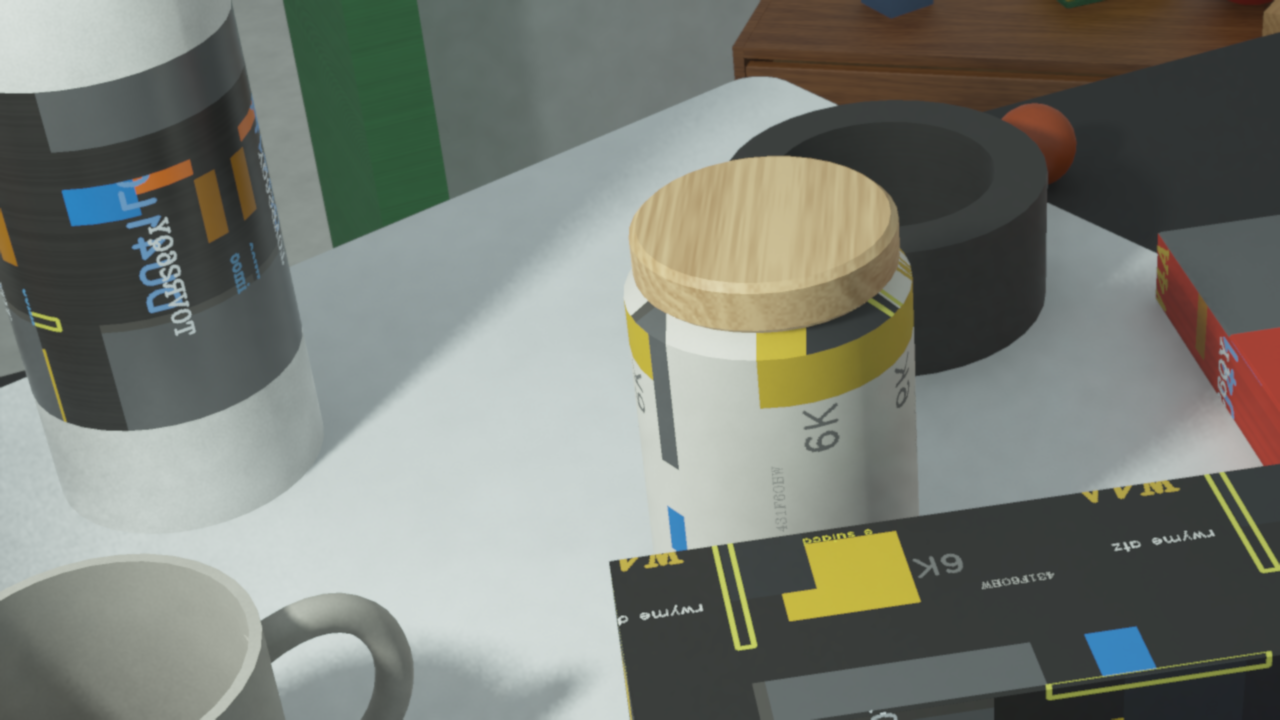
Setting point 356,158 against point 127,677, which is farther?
point 356,158

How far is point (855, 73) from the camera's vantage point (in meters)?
1.724

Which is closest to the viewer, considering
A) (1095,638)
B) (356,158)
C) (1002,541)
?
(1095,638)

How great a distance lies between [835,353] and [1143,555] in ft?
0.305

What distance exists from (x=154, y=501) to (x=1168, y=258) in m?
0.341

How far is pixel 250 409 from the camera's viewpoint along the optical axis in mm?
656

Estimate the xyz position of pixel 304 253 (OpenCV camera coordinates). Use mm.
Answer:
(-424, -135, 2653)

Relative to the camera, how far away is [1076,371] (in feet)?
2.274

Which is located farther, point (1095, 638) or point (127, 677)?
point (127, 677)

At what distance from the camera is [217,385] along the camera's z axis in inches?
25.36

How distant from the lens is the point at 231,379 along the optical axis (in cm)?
64.7

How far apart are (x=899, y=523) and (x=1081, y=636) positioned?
0.195 ft

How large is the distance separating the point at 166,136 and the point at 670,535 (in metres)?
0.183

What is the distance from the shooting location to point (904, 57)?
1716 mm

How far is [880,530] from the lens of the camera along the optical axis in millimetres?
518

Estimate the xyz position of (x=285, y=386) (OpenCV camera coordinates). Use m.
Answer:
(-0.113, 0.008, 0.667)

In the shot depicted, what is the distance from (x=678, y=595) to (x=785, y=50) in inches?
50.58

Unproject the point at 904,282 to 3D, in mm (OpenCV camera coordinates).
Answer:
(70, -21, 557)

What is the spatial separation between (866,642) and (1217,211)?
0.350 meters

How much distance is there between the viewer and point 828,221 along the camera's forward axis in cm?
55.1

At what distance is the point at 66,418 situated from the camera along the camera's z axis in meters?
0.651

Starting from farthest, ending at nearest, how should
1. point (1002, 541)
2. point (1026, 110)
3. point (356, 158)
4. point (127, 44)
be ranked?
point (356, 158), point (1026, 110), point (127, 44), point (1002, 541)
